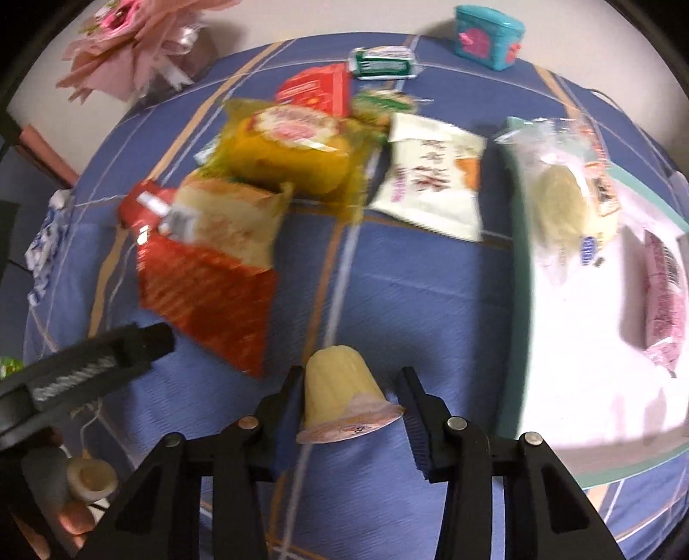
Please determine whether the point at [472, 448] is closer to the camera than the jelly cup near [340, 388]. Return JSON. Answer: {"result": true}
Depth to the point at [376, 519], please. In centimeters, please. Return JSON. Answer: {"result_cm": 10.5}
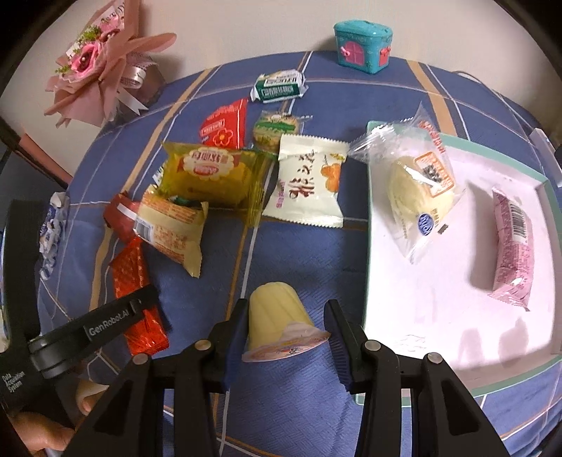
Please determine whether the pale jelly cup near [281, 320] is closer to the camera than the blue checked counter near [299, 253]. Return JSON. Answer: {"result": true}
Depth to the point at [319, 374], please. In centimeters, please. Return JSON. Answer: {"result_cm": 13.9}
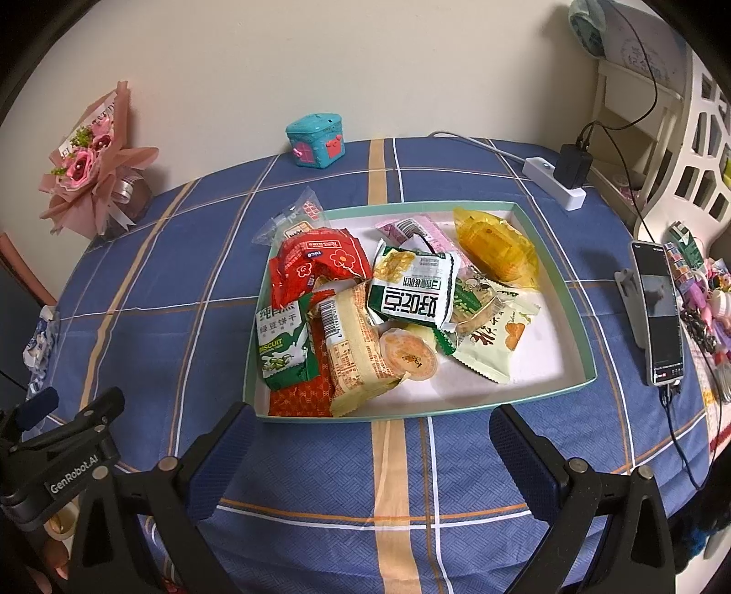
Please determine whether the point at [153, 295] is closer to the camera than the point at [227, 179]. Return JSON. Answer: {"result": true}
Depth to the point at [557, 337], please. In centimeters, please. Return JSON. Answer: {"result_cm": 22.6}
